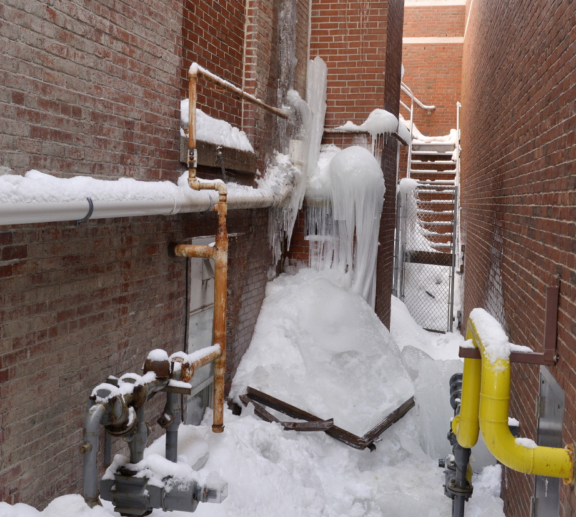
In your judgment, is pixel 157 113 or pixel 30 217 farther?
pixel 157 113

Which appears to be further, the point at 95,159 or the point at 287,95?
the point at 287,95

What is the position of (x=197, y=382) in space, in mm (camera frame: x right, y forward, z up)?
(-803, 5282, -1092)

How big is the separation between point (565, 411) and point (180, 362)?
2.13m

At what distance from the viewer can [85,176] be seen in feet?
10.6

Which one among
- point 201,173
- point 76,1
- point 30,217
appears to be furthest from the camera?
point 201,173

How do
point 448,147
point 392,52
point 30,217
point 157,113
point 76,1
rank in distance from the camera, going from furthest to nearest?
point 448,147, point 392,52, point 157,113, point 76,1, point 30,217

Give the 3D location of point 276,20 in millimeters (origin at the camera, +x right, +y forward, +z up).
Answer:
(-125, 6482, 2575)

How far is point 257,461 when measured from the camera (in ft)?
14.4

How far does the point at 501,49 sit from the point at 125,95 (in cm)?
388

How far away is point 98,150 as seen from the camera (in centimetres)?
347

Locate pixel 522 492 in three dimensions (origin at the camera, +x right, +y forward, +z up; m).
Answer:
(1.45, 3.69, -1.45)

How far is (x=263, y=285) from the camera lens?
21.9 feet

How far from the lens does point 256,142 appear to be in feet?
19.8

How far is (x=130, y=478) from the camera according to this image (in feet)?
10.1

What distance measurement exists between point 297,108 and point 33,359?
466 centimetres

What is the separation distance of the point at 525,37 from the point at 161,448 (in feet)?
12.9

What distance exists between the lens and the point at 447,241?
46.0 feet

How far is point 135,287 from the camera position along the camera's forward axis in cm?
402

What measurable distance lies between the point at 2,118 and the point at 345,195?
452 centimetres

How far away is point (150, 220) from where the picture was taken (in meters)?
4.15

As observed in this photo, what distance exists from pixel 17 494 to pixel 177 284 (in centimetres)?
200

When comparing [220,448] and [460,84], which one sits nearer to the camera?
[220,448]
